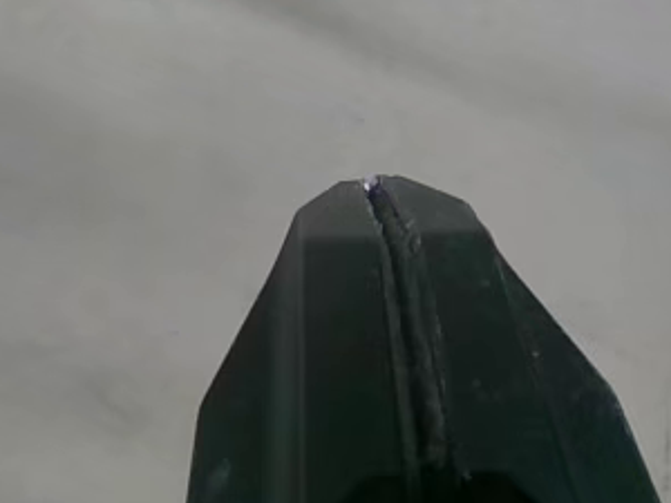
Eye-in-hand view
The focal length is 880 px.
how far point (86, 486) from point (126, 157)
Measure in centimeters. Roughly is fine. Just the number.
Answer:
6
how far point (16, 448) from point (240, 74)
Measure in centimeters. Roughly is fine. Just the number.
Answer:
9
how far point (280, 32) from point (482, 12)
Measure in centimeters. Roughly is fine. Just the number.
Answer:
6
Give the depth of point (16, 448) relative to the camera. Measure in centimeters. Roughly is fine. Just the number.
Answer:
14
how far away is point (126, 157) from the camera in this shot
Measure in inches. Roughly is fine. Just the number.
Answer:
7
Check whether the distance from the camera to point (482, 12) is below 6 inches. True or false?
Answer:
false
